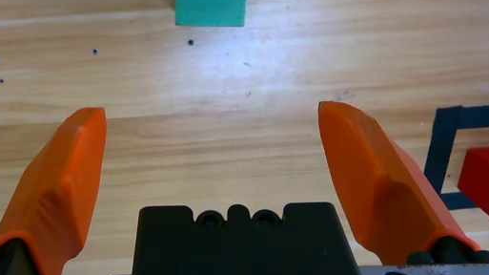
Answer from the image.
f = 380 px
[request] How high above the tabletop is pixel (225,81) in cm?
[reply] Approx. 0.0 cm
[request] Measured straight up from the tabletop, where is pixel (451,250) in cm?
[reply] Approx. 19.9 cm
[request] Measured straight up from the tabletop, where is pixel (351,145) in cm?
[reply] Approx. 16.0 cm
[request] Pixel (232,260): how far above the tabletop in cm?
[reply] Approx. 20.7 cm
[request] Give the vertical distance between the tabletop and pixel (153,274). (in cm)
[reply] Approx. 20.8 cm
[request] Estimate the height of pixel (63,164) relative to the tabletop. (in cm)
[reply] Approx. 16.8 cm
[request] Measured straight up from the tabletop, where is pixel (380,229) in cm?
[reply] Approx. 17.9 cm
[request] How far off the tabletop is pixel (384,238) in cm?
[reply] Approx. 18.2 cm
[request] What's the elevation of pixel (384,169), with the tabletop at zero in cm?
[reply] Approx. 17.6 cm
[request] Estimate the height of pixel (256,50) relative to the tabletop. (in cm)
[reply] Approx. 0.0 cm
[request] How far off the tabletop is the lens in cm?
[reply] Approx. 25.7 cm
